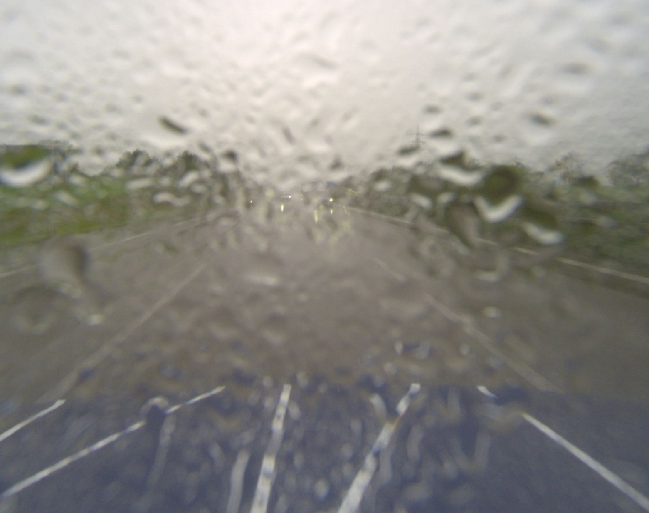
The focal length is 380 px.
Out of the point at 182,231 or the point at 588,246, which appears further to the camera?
the point at 182,231

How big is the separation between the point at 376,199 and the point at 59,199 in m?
24.4

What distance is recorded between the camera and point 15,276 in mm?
7791

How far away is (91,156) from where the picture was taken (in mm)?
18264

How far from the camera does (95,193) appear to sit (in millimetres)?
33211

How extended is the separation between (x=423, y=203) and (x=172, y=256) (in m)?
14.0

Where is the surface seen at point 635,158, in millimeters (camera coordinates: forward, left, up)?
(75295, -57986, 19028)

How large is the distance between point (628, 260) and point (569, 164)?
87.0m

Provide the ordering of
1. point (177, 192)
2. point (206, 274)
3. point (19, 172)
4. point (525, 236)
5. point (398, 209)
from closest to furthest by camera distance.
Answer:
point (206, 274) → point (525, 236) → point (19, 172) → point (398, 209) → point (177, 192)

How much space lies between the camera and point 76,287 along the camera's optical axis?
22.4 ft

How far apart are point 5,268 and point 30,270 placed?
1.02 metres

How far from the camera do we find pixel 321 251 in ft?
33.0

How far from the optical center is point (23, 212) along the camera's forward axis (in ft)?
63.0

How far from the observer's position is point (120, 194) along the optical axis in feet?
106

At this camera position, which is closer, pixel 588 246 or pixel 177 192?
pixel 588 246

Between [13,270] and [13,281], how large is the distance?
45.7 inches

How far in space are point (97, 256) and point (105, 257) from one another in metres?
0.33

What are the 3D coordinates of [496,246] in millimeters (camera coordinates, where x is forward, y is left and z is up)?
(12616, -5305, 441)

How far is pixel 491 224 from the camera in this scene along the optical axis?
1297 cm

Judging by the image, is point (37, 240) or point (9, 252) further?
point (37, 240)

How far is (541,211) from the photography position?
444 inches

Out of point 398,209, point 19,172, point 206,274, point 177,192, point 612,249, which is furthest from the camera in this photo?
point 177,192

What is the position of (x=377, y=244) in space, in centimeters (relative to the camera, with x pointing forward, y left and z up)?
(1173, -153, 44)
